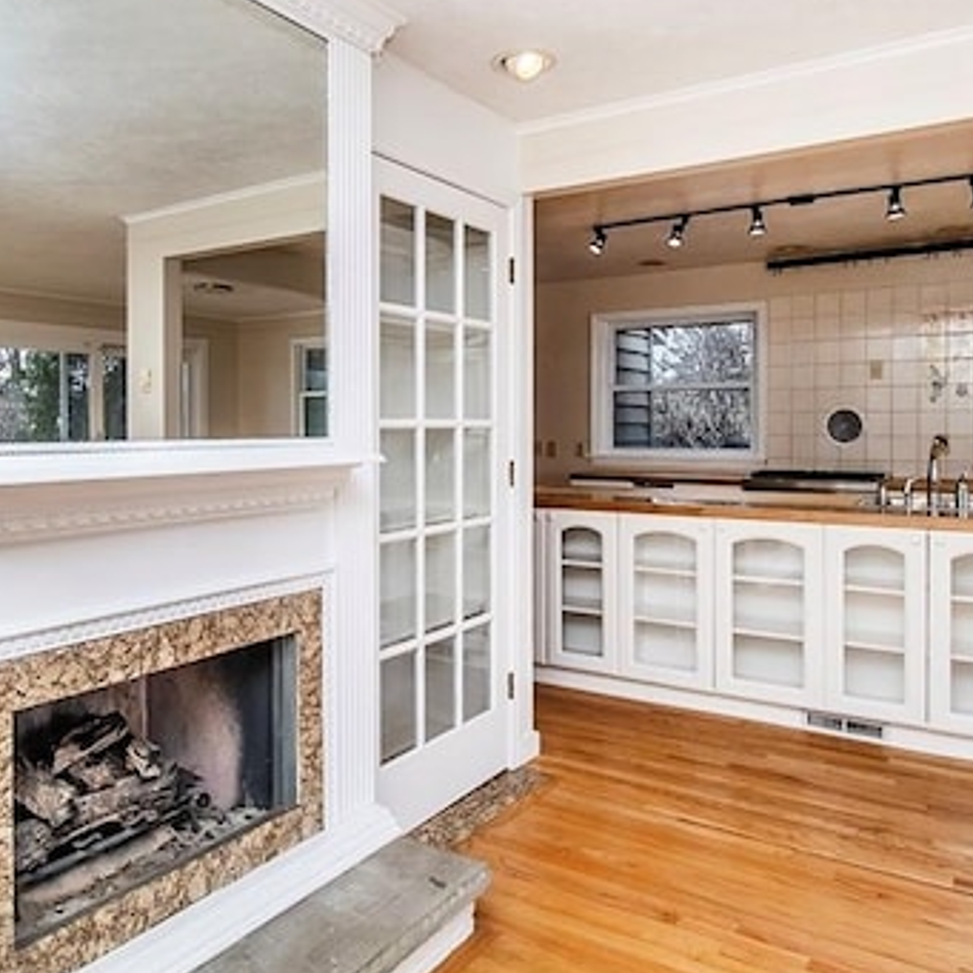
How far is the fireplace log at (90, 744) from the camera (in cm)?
185.9
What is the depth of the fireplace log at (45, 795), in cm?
174.2
